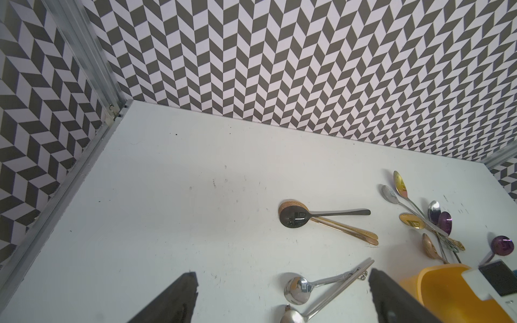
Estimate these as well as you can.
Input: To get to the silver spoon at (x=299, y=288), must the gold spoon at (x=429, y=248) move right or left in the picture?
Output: left
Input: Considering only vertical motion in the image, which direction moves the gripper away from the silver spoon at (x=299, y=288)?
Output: up
